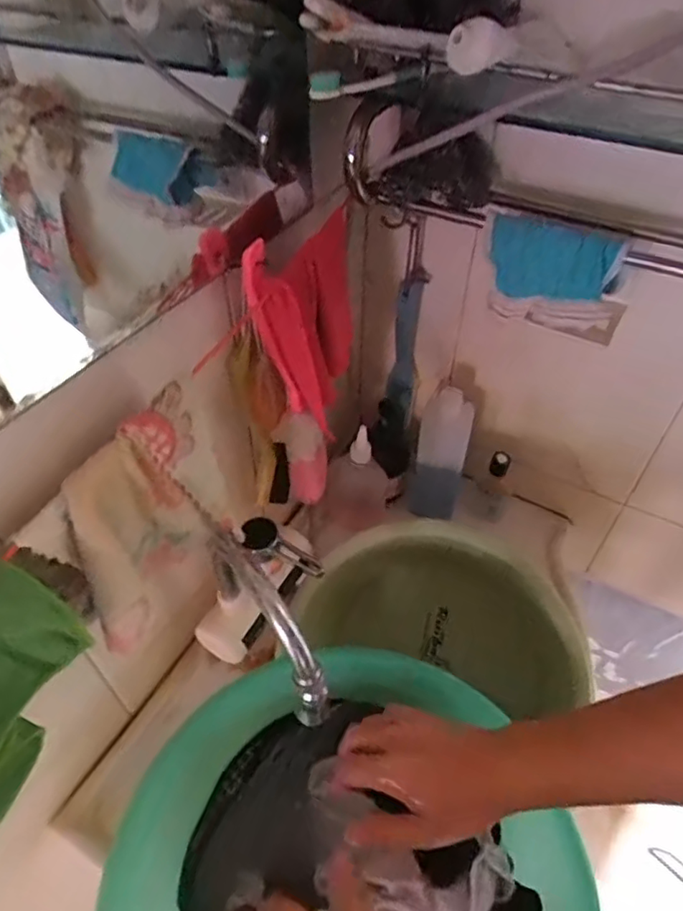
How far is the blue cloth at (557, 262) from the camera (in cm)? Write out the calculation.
Edges: (489, 251), (619, 271)
Real span ~ 10.8 cm
Span in pixels = sqrt((619 - 489)**2 + (271 - 251)**2) = 132 px
Focal length ~ 570 px
Depth = focal length * real span / span in pixels = 570 * 10.8 / 132 = 46.6 cm
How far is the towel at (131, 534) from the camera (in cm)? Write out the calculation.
Edges: (176, 383), (118, 651)
Real span ~ 19.8 cm
Span in pixels = sqrt((176 - 118)**2 + (651 - 383)**2) = 274 px
Depth = focal length * real span / span in pixels = 570 * 19.8 / 274 = 41.2 cm
